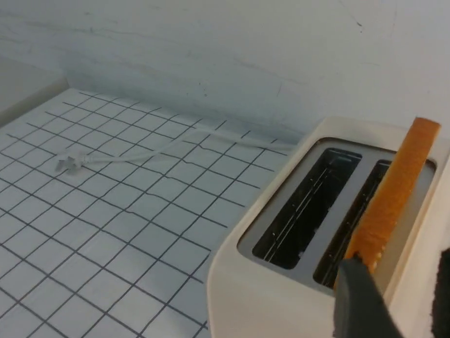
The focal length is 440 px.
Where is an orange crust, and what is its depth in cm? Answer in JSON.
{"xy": [383, 211], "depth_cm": 24.0}
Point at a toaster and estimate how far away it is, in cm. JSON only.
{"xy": [279, 253], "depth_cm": 30.3}
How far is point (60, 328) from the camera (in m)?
0.47
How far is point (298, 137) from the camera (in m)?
0.68
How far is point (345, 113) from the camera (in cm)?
59.6
